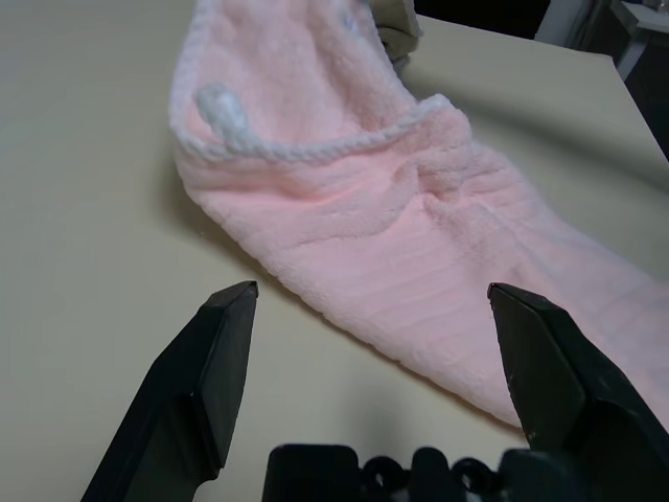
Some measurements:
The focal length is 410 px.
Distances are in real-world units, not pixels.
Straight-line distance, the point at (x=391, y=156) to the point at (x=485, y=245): 8.7 cm.
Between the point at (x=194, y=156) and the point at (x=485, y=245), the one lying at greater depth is the point at (x=485, y=245).
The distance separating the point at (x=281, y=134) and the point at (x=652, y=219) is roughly 30.0 cm.
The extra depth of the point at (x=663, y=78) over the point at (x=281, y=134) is 142.0 cm.
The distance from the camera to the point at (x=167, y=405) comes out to 7.4 cm.
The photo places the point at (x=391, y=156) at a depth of 28.1 cm.
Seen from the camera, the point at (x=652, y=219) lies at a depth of 32.7 cm.
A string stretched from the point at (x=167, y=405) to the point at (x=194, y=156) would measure 16.8 cm.
